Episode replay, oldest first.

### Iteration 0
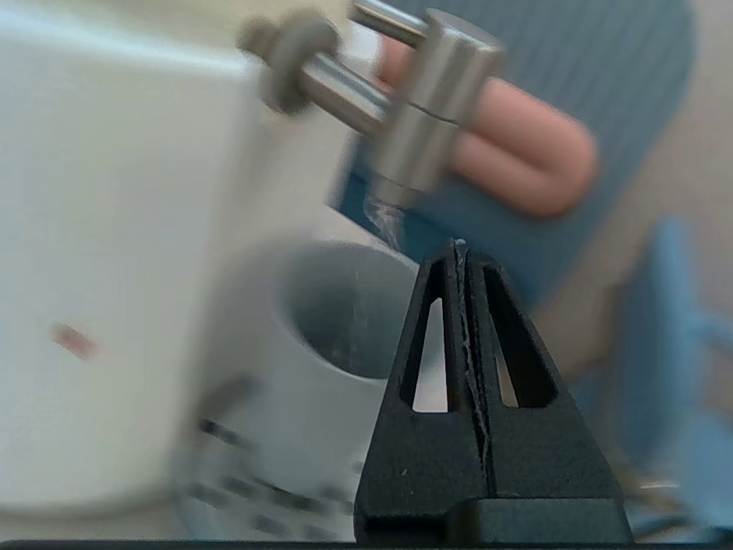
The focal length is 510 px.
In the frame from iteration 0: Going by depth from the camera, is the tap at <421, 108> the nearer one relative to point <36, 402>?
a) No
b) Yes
b

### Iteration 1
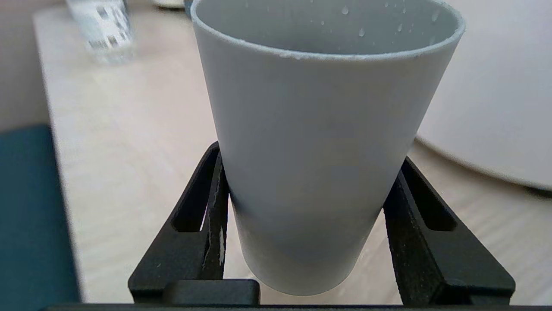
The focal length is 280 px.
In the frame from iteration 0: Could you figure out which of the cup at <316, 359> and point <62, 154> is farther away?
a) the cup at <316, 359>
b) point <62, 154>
a
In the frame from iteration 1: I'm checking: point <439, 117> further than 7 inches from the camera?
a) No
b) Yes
b
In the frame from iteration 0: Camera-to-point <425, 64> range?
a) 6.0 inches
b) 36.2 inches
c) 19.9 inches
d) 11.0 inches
a
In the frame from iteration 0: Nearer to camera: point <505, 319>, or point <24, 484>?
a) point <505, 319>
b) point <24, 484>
a
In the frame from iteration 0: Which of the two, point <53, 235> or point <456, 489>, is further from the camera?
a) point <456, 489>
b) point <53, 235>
b
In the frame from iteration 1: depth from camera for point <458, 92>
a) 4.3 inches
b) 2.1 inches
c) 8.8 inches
c
